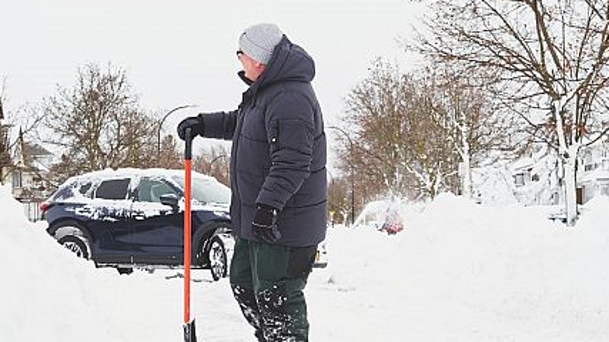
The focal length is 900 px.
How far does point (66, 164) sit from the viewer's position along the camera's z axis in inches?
2010

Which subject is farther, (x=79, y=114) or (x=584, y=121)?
(x=79, y=114)

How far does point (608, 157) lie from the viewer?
7948 centimetres

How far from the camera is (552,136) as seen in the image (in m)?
26.3

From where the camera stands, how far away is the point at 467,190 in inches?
1648

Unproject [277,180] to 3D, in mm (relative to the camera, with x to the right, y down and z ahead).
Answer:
(-159, 54, 5228)

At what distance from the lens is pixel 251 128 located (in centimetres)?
551

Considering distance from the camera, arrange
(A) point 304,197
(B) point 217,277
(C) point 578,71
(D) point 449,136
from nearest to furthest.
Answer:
(A) point 304,197 → (B) point 217,277 → (C) point 578,71 → (D) point 449,136

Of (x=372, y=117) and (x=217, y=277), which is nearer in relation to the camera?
(x=217, y=277)

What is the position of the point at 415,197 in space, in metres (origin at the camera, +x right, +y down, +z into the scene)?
(6.71, 1.61, 55.17)

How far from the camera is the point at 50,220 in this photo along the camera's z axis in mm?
13209

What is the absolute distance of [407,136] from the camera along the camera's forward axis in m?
48.4

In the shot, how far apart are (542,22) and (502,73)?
1565 millimetres

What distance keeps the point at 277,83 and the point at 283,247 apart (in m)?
0.99

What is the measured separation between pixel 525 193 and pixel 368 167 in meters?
24.4

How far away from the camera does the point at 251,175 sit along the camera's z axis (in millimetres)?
5493

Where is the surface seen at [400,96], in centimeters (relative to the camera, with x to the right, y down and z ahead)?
(522, -411, 5007)

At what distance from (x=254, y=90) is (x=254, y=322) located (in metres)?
1.46

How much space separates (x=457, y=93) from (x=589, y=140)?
1457cm

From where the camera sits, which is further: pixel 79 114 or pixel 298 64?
pixel 79 114

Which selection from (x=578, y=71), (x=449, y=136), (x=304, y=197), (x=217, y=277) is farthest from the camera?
(x=449, y=136)

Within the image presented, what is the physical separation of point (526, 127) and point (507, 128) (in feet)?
15.8

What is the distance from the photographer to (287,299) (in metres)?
5.32
